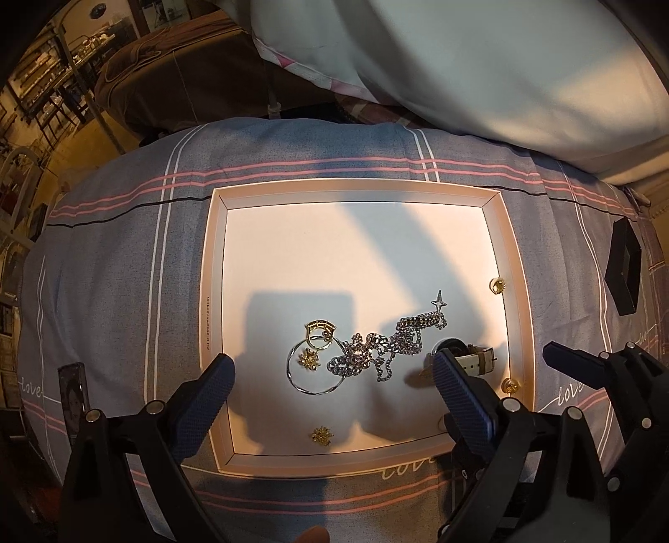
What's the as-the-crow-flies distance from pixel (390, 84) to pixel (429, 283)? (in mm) Close to 289 millimetres.
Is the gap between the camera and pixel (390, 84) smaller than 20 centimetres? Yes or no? No.
